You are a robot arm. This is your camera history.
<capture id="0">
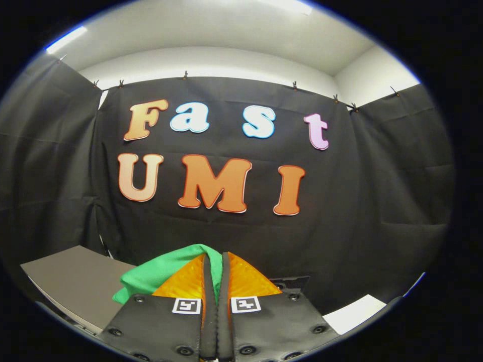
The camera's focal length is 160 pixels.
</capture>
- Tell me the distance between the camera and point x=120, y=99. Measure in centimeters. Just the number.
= 87.3
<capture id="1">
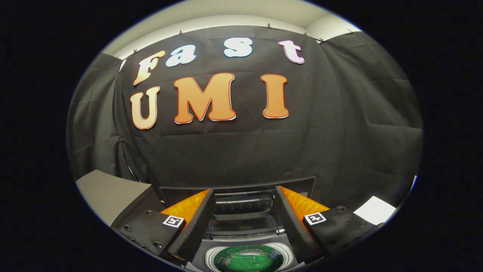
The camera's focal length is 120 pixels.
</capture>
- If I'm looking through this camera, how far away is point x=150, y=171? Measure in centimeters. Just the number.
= 79.4
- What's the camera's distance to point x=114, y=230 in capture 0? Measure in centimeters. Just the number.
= 87.2
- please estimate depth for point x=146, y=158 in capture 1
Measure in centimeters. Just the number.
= 75.3
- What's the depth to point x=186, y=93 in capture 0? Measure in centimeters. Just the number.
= 96.0
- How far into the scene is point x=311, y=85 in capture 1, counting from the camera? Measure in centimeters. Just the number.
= 70.1
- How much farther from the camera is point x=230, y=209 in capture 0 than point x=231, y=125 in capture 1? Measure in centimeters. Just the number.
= 18.4
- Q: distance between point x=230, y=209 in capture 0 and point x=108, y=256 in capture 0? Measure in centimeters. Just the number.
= 103.9
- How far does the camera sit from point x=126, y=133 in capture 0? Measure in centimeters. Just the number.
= 87.4
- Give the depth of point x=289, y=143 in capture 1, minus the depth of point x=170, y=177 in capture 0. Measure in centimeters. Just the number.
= -12.0
